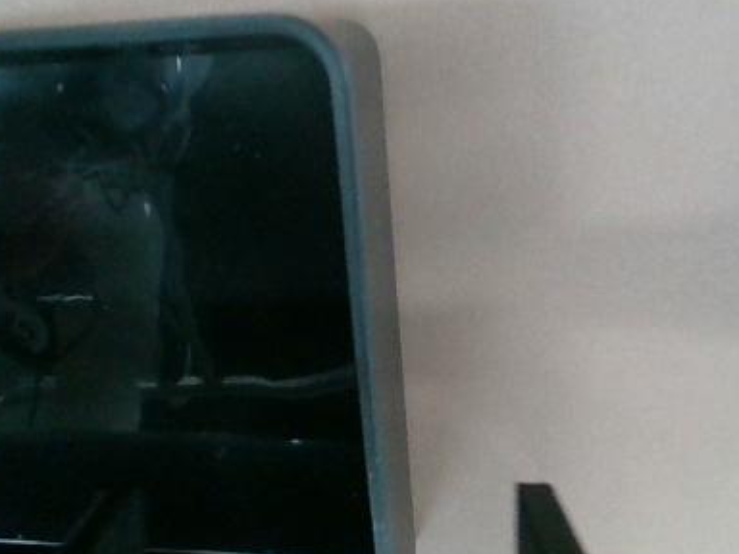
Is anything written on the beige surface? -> No, it looks plain.
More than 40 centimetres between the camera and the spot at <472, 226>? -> Nope.
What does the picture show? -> A blurry close-up of a glossy black panel with a grey rounded frame, against a plain pale beige surface.
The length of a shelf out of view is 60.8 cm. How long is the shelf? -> The shelf is 60.8 cm long.
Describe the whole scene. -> A dark, shiny panel with a rounded grey edge fills the left side, with faint reflections on it. The right side is a plain pale beige surface with soft shadows. A dark pointed shape, possibly a gripper tip, pokes in at the bottom right.
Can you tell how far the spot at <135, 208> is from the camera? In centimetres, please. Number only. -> 27.1
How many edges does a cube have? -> Twelve edges
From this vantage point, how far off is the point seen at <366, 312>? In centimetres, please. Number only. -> 15.7
